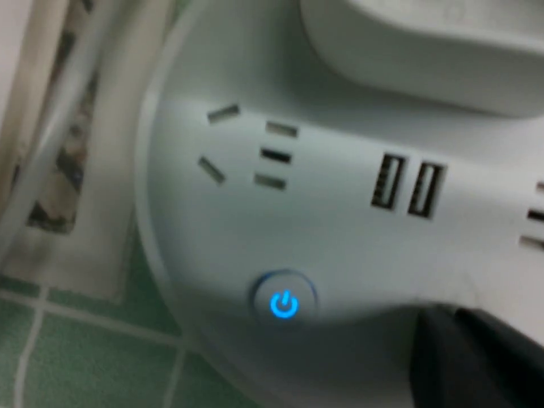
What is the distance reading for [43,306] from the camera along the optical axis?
163 millimetres

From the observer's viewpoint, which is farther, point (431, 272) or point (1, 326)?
point (1, 326)

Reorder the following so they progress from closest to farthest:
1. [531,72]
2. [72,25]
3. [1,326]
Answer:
[531,72] < [72,25] < [1,326]

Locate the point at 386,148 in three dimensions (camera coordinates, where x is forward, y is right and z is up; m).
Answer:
(0.120, 0.027, 0.013)

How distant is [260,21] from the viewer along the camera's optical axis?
11.9cm

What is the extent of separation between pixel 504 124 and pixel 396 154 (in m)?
0.02

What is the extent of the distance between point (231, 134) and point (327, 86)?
0.99 inches

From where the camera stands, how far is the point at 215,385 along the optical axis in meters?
0.16

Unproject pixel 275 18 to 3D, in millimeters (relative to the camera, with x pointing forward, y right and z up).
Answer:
(119, 1, 42)

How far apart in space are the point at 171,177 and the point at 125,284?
0.05 metres

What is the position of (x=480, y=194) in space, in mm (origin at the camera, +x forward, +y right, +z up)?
(120, 48, 2)

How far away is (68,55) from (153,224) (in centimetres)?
4.9

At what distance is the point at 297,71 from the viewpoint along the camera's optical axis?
0.12 meters

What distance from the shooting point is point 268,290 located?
4.91 inches

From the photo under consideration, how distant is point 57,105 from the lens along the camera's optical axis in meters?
0.13

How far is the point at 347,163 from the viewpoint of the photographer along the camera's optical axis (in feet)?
0.40

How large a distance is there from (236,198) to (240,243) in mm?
11

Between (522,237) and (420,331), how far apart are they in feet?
0.11

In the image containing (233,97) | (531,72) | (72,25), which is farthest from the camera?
(72,25)

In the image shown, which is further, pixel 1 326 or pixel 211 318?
pixel 1 326

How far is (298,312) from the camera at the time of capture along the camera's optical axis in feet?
0.41

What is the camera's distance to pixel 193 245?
12.8 centimetres

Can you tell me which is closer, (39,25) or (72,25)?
(39,25)
